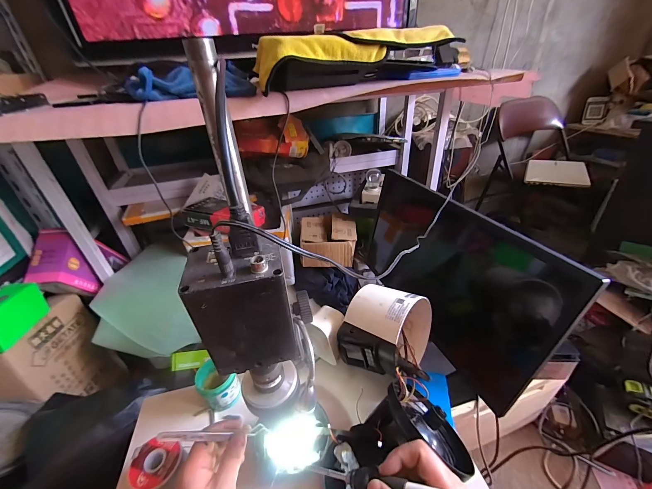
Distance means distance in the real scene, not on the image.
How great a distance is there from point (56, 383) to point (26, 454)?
213 mm

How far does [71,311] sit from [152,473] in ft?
2.420

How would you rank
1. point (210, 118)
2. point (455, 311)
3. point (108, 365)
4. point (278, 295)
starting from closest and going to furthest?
1. point (278, 295)
2. point (210, 118)
3. point (108, 365)
4. point (455, 311)

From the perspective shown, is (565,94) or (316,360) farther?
(565,94)

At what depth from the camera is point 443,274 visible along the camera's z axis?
1.214 m

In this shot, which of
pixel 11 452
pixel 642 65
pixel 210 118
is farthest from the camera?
pixel 642 65

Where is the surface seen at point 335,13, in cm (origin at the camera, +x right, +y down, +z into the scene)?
(3.3, -78.6, 93.5)

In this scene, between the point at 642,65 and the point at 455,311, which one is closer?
the point at 455,311

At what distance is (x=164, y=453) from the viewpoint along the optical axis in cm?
37.1

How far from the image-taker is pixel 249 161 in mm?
1041

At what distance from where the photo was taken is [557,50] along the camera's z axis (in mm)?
1560

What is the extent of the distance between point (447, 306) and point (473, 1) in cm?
141.4

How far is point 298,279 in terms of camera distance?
3.391 feet

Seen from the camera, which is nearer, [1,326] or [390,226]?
[1,326]

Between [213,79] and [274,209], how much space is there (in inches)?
32.42

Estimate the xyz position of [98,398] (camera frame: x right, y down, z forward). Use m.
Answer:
(-0.554, 0.375, 0.669)

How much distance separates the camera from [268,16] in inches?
35.17

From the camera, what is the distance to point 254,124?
0.964 metres

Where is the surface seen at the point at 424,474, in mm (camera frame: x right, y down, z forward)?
(92, 215, 258)

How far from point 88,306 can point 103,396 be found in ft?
1.109

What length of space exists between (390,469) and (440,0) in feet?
5.639

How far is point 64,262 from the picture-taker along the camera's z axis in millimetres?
794

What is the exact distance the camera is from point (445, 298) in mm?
1209
